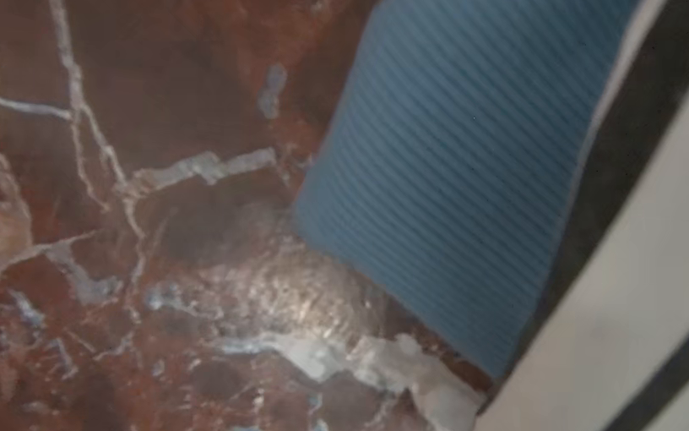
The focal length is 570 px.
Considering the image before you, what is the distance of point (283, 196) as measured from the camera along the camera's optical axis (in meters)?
0.11

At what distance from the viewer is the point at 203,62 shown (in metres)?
0.10

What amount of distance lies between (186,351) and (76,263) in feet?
0.08

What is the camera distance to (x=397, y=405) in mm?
110

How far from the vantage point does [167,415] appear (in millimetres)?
124

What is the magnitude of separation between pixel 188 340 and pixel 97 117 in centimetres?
4.0

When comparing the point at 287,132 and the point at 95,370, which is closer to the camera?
the point at 287,132

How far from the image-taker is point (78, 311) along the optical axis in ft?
0.40

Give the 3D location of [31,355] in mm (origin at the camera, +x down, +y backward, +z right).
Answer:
(25, -128, -57)

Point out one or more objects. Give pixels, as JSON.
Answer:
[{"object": "ribbed blue cloth", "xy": [472, 111]}]

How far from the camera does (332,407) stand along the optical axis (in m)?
0.11

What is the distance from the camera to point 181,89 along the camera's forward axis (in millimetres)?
106

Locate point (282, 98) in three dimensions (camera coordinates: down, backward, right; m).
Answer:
(-0.018, -0.102, -0.009)

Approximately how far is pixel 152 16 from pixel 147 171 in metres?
0.03

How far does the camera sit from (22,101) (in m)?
0.12

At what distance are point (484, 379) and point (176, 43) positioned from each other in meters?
0.08
